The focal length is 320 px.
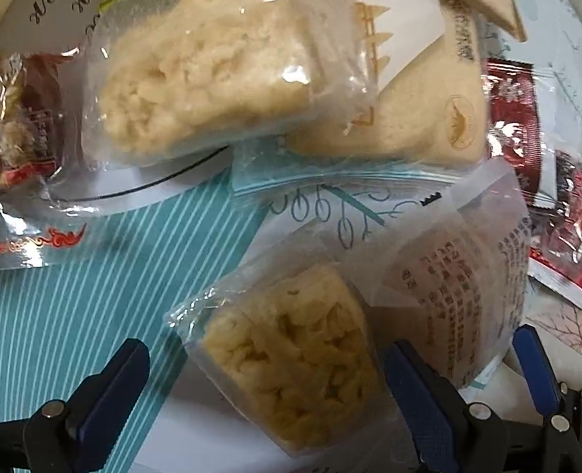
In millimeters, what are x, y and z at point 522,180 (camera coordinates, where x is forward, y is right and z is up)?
(152, 137, 35)

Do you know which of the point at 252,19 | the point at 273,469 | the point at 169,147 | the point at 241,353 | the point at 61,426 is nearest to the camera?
the point at 61,426

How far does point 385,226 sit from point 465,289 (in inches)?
2.04

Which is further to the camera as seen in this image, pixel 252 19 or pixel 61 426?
pixel 252 19

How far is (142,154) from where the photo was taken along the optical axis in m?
0.100

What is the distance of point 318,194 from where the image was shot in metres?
0.146

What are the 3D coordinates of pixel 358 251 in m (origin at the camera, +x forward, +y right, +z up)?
(0.153, 0.033, -0.007)

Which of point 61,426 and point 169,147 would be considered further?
point 169,147

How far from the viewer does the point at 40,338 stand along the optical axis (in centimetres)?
12.1

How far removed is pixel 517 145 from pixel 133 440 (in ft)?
0.934

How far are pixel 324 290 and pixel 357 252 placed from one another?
3.7 centimetres

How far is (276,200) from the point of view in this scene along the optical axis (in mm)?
142

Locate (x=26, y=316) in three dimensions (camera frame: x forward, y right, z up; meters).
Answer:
(0.117, -0.132, -0.039)

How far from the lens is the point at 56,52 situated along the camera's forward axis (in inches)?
3.88

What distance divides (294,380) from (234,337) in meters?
0.030

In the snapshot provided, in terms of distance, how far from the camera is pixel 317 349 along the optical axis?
123 mm

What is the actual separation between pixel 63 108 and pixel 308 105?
96 mm

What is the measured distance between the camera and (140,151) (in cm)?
9.9

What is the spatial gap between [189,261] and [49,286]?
72mm

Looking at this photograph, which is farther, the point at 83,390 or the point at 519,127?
the point at 519,127

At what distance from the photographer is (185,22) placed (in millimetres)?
83

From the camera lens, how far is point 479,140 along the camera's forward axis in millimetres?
144

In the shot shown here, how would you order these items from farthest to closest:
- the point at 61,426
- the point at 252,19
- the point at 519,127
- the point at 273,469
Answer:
the point at 273,469, the point at 519,127, the point at 252,19, the point at 61,426
